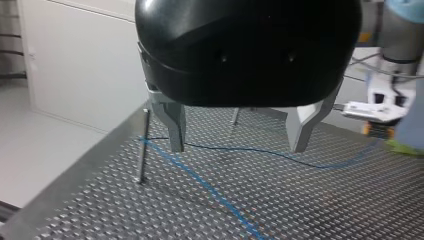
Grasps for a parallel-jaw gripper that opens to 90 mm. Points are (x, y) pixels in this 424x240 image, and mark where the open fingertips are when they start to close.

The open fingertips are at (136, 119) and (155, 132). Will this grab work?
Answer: Yes

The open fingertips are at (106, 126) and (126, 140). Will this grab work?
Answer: No

